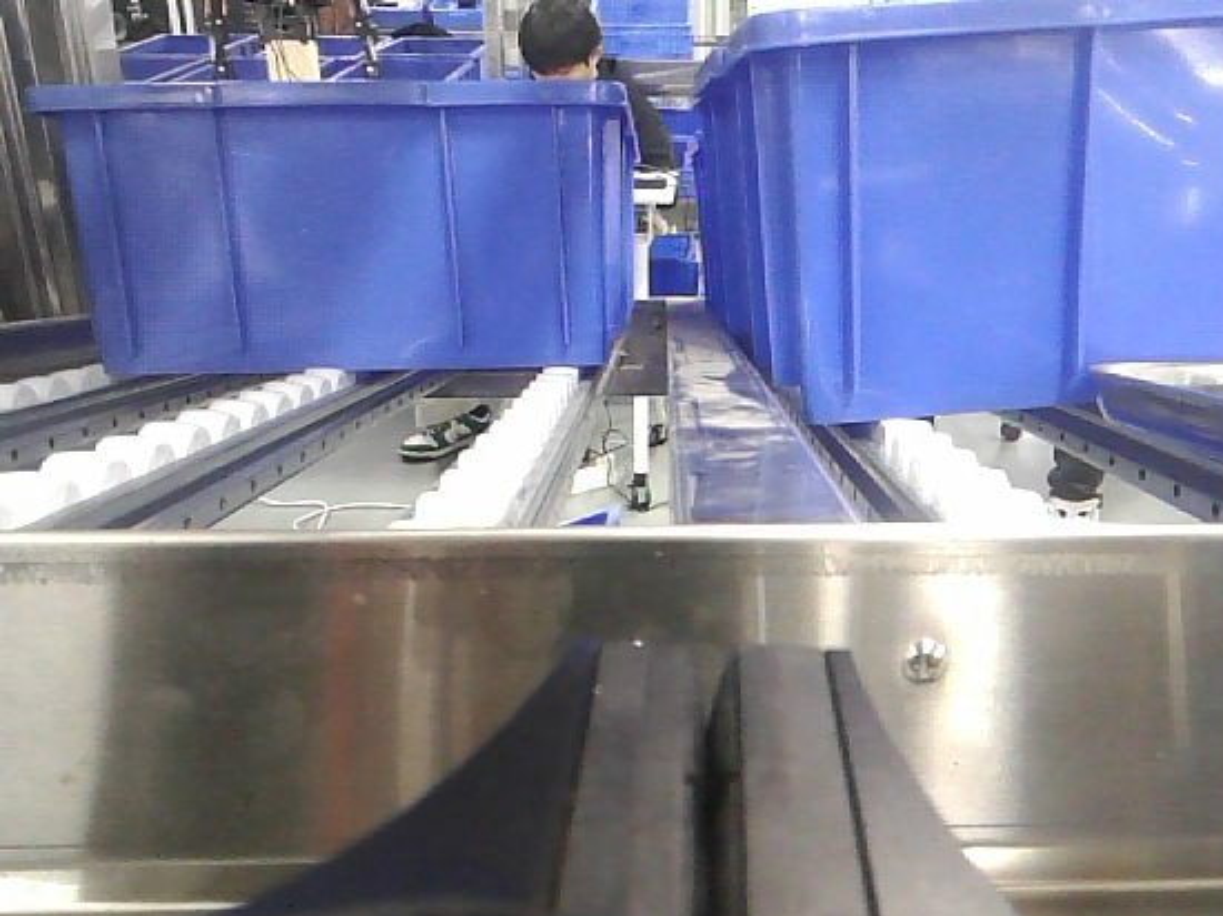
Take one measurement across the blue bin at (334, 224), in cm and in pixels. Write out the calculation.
True span ≈ 16.9 cm
Endpoints: (333, 83), (336, 365)
Span in the image = sqrt((336 - 333)^2 + (365 - 83)^2) = 282 px
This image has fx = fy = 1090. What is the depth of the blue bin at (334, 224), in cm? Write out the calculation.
Distance = focal length * true span / span in the image = 1090 * 16.9 / 282 = 65.3 cm
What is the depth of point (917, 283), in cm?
47.4
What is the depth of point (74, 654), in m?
0.213
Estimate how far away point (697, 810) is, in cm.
8.4
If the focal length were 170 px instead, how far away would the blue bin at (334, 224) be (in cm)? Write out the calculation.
Distance = focal length * true span / span in the image = 170 * 16.9 / 282 = 10.2 cm
